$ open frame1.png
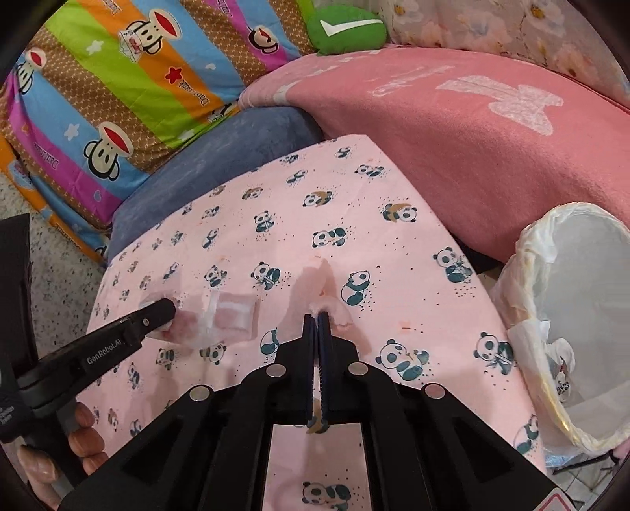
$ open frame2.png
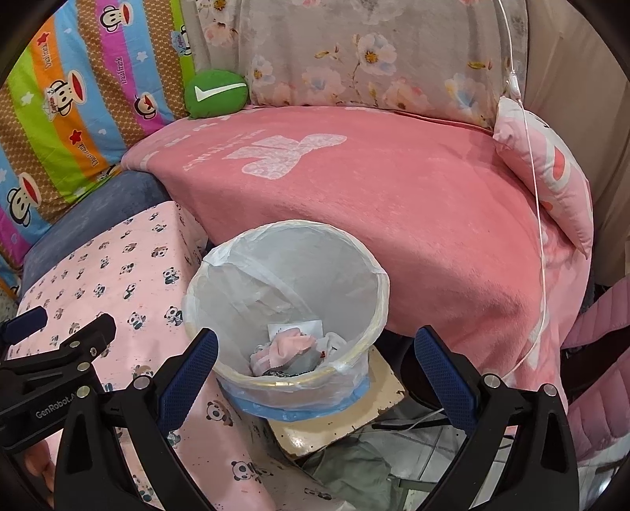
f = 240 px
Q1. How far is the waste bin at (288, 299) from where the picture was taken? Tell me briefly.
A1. About 18.0 in from the camera.

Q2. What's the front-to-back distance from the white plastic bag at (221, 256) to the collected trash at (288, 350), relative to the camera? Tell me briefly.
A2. The gap is 2.6 in.

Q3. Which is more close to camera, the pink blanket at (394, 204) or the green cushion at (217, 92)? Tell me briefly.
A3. That's the pink blanket.

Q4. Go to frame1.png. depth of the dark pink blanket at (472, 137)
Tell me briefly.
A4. Roughly 9.7 in from the viewpoint.

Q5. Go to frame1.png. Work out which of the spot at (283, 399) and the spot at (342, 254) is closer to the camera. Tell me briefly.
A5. It's the spot at (283, 399).

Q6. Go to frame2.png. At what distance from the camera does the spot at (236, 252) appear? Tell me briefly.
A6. 13.4 in, roughly.

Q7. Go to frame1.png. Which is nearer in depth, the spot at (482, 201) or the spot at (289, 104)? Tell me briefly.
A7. That's the spot at (482, 201).

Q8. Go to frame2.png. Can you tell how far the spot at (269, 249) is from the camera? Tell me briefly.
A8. 14.9 in, roughly.

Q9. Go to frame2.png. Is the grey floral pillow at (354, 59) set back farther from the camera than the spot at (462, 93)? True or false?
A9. True.

